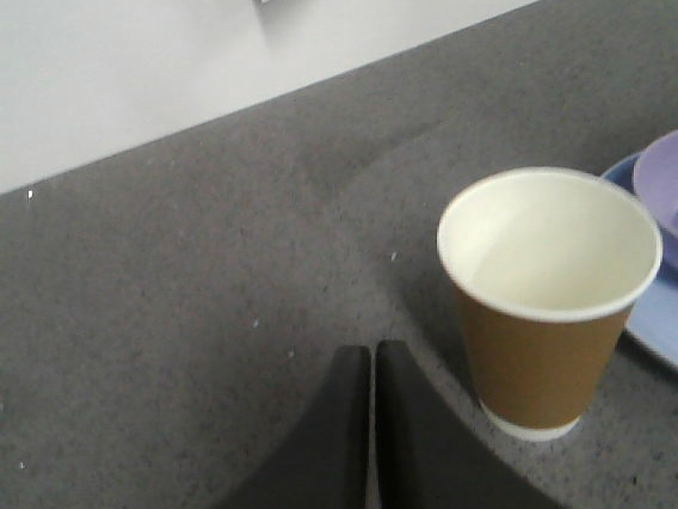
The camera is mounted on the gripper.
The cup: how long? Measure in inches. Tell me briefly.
I'd say 4.6 in.
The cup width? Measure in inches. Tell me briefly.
3.2 in wide.
